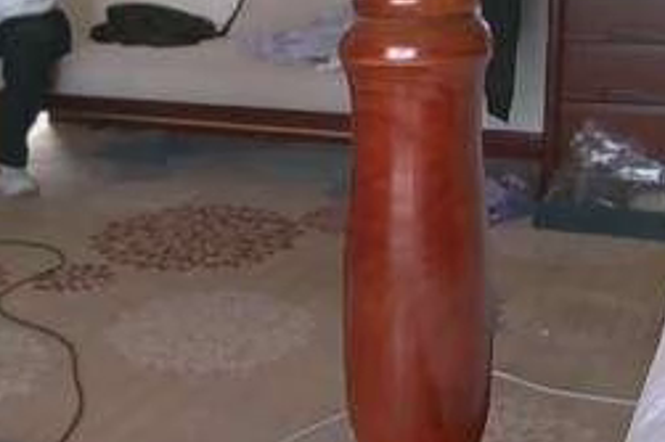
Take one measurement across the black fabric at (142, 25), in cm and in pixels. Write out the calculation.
Physical span ~ 43.0 cm
Edges: (99, 25), (213, 25)
Apparent span = 213 - 99 = 114 px
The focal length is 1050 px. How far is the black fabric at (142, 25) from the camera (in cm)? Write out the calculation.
Depth = focal length * physical span / apparent span = 1050 * 43.0 / 114 = 396.1 cm
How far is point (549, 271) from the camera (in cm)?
263.5
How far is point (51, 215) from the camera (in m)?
3.164
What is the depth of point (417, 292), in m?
0.634
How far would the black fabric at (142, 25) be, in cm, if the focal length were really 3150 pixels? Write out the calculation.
Depth = focal length * physical span / apparent span = 3150 * 43.0 / 114 = 1188.2 cm
